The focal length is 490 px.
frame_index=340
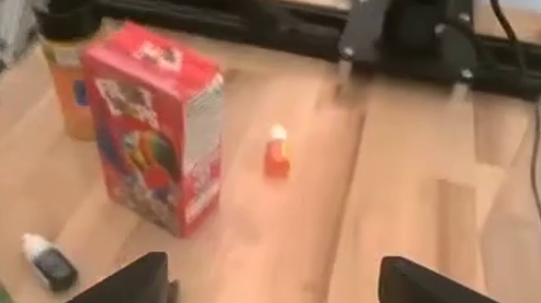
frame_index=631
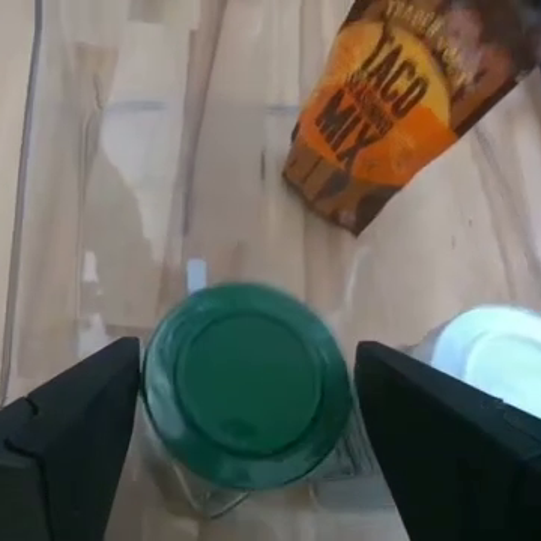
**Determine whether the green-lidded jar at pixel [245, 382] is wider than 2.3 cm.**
Yes.

